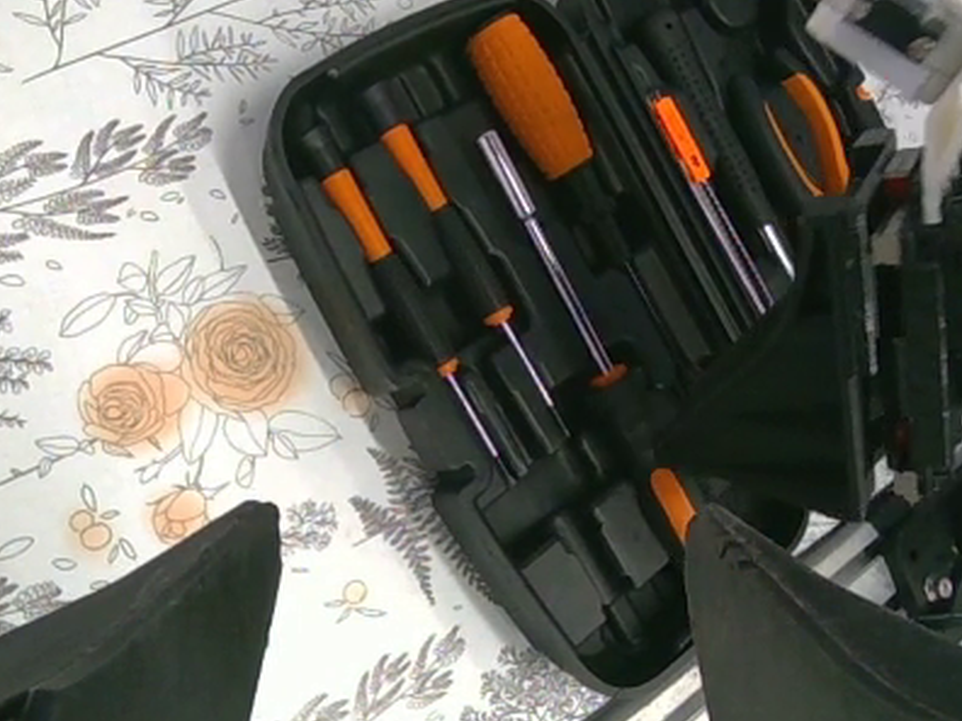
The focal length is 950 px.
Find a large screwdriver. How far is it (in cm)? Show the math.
Pixel: (402, 292)
Edge pixels: (306, 132), (503, 464)
Span in pixels = √((503 − 306)² + (464 − 132)²) = 386 px
True span ≈ 13.0 cm
Distance from the camera = focal length × true span / span in pixels = 950 × 13.0 / 386 = 32.0 cm
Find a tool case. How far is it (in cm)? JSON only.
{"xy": [562, 501], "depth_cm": 35.4}
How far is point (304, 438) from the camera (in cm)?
32.5
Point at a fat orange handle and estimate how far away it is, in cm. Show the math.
Pixel: (521, 76)
Edge pixels: (491, 26), (573, 169)
Span in pixels = √((573 − 491)² + (169 − 26)²) = 165 px
True span ≈ 6.1 cm
Distance from the camera = focal length × true span / span in pixels = 950 × 6.1 / 165 = 35.1 cm
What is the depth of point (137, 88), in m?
0.311
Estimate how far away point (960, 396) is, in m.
0.271
